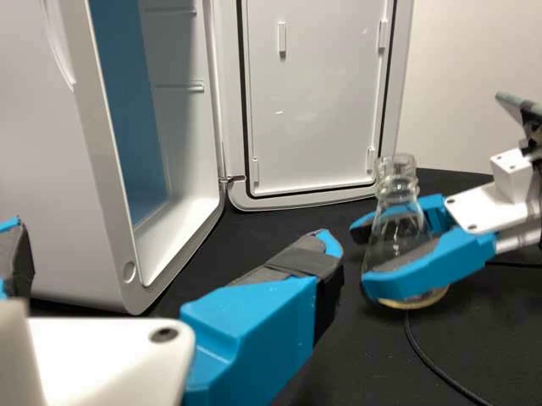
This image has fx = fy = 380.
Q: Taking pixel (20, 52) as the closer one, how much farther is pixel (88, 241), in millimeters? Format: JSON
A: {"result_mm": 56}
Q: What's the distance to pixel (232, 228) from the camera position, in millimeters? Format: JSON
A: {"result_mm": 522}
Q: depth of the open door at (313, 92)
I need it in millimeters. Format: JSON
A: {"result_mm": 518}
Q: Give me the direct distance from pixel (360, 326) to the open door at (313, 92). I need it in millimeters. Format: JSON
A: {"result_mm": 317}
